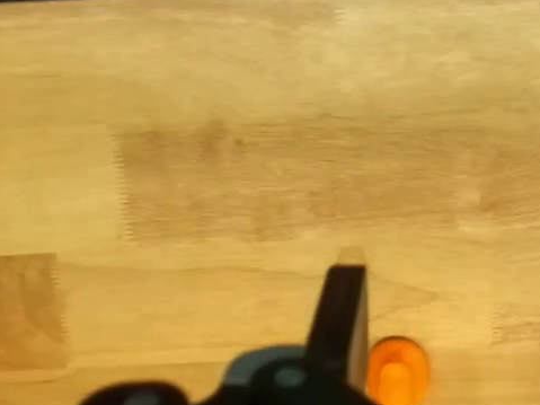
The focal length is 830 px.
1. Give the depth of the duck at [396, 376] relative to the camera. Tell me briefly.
Looks like 47.4 cm.
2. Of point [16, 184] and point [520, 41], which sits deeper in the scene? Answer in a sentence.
Point [16, 184] is further away.
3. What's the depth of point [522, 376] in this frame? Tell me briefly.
Somewhere near 50.1 cm.
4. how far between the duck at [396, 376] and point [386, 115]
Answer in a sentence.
It's about 15.2 cm.
